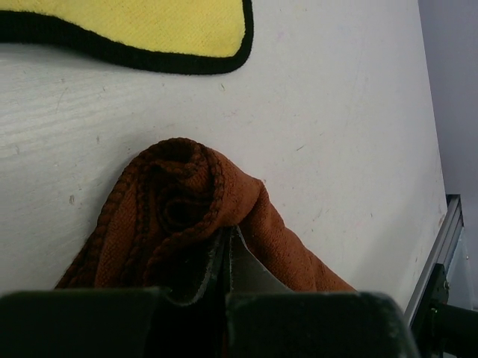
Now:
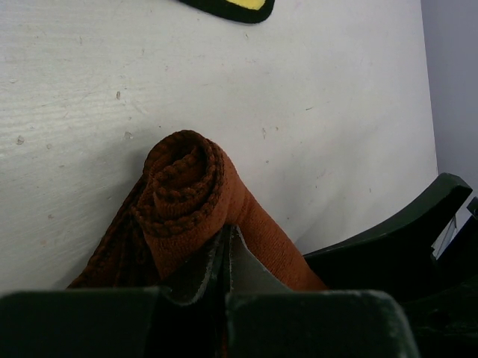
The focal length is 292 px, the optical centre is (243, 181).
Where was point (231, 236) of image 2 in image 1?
on the gripper
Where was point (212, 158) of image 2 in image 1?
moved
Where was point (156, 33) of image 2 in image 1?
[113, 113]
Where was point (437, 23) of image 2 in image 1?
[437, 16]
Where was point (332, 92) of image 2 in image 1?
[325, 121]
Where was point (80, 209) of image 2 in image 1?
hidden
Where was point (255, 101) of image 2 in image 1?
[238, 157]
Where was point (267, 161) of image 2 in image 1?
hidden
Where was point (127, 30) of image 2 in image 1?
[76, 121]
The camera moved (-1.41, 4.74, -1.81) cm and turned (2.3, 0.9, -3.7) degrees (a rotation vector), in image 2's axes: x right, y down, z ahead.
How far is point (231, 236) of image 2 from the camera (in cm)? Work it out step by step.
Match in image 1: it moves with the camera, so can't triangulate
Estimated depth ≈ 12.4 cm
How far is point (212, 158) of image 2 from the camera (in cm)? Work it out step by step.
Match in image 1: it moved, so can't triangulate
Estimated depth ≈ 12.2 cm
